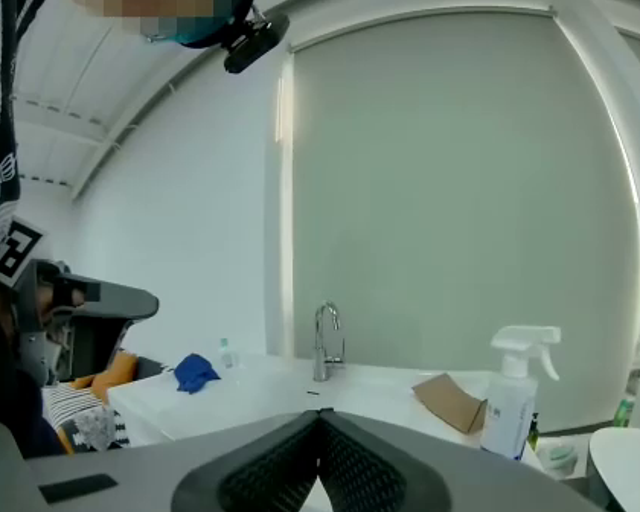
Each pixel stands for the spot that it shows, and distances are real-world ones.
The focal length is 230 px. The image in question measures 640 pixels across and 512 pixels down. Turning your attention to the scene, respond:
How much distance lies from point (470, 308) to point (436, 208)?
1.288ft

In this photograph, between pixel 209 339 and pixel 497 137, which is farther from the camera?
pixel 209 339

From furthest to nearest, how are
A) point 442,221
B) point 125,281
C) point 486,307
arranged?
point 125,281
point 442,221
point 486,307

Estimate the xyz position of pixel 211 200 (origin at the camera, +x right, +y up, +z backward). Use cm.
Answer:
(-53.7, 28.8, -108.0)

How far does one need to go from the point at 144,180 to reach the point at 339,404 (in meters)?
1.982

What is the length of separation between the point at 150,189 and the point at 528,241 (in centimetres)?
214.1

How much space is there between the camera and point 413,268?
0.817 meters

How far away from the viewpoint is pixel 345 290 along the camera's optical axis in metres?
0.908

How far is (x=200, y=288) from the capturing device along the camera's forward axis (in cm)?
103.0

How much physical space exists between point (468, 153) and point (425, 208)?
295 mm

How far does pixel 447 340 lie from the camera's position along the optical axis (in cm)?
72.6

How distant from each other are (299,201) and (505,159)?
0.883 meters

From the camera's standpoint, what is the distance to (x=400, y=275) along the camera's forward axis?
83.3 centimetres

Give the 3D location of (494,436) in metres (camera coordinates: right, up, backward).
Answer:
(0.219, -0.212, -0.183)

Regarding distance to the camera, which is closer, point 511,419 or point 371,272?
point 511,419

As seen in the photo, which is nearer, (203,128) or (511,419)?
(511,419)

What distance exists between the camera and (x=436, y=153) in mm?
845

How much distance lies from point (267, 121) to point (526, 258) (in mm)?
1215

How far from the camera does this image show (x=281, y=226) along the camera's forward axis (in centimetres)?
103.3

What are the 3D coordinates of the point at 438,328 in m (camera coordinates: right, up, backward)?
(0.435, -0.254, -0.746)

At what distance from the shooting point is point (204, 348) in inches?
38.40

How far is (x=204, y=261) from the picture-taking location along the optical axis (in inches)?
40.85

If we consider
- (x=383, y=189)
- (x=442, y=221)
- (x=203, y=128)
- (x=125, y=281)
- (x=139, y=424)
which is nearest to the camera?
(x=139, y=424)
